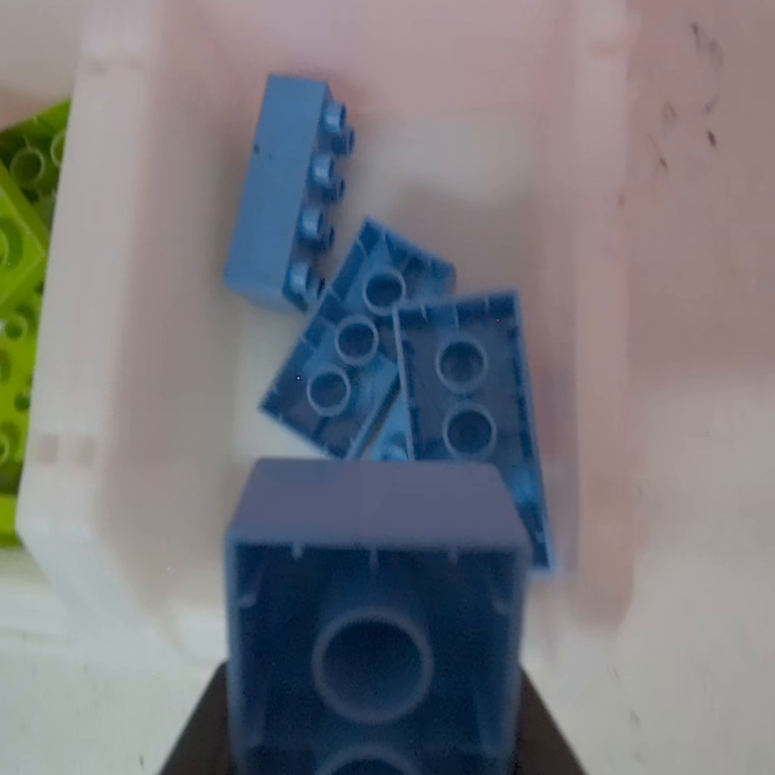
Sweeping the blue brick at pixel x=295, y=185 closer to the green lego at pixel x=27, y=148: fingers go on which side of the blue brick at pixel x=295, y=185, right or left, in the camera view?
Right

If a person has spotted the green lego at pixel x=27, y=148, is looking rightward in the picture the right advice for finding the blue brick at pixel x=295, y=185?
Yes

